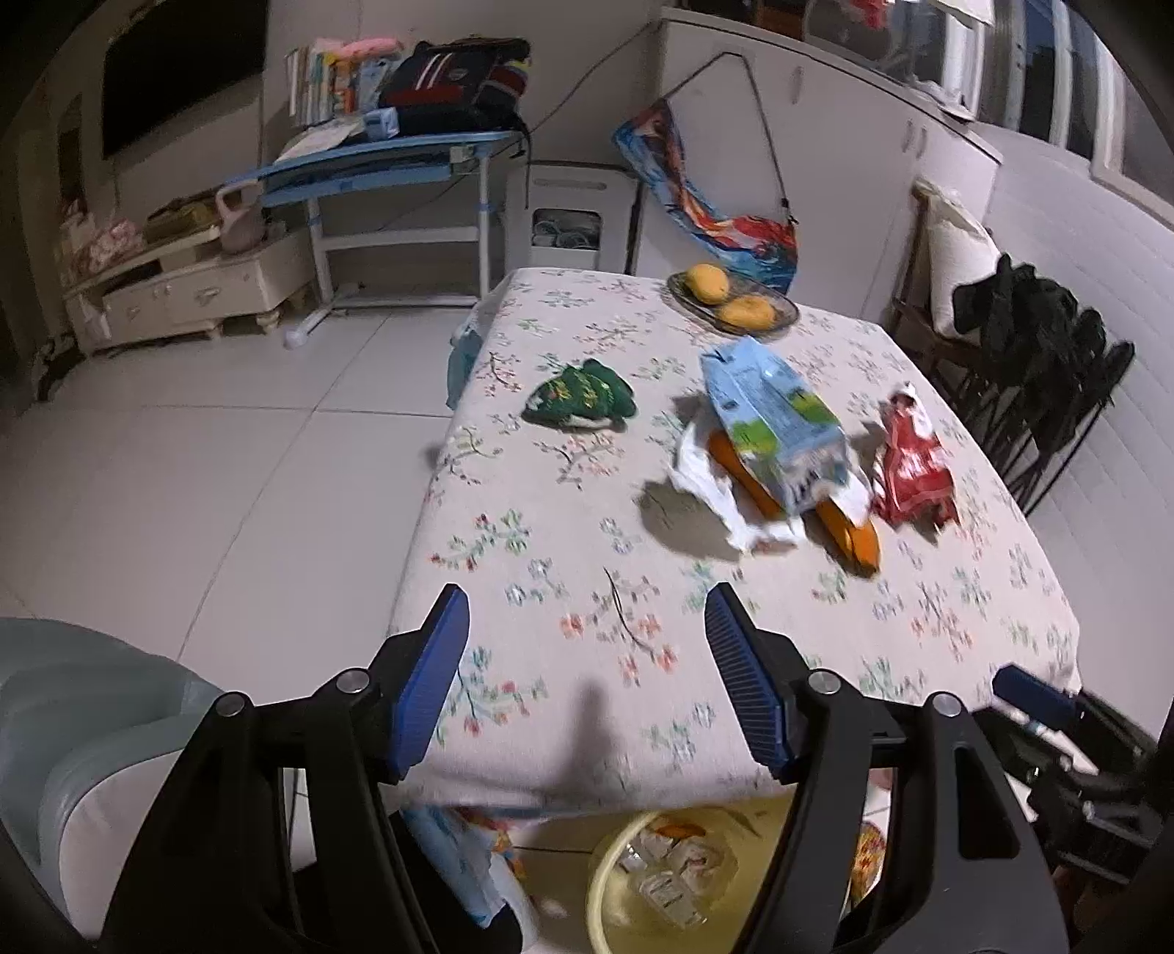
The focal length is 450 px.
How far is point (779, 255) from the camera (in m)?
1.100
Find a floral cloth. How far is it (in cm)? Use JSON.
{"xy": [588, 558], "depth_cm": 22.5}
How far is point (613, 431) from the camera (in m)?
0.299
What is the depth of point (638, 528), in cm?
24.2
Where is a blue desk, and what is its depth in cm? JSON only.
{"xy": [382, 169], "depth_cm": 82.2}
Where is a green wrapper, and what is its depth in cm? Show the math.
Location: (580, 393)
Edge pixels: (532, 393), (633, 393)
Size in the image = 633 - 532 = 101 px
Physical size ≈ 6.7 cm
Depth = focal length · physical size / size in the image = 450 · 6.7 / 101 = 29.9 cm
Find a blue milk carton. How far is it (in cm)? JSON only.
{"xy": [771, 419], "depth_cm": 24.7}
